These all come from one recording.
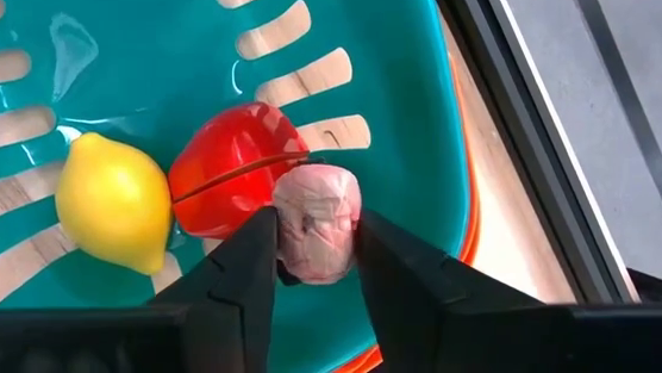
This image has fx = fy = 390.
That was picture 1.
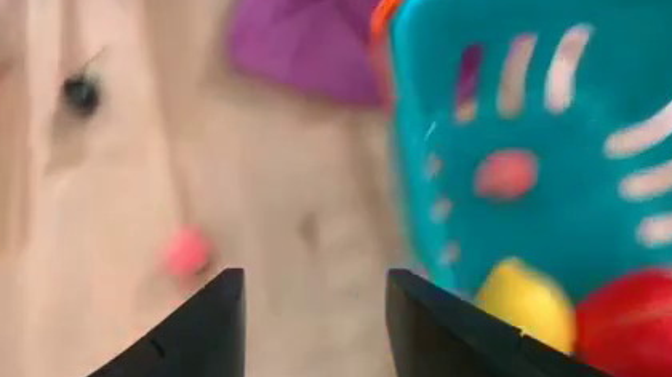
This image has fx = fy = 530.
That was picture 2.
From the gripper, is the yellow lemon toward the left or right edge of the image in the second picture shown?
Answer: Right
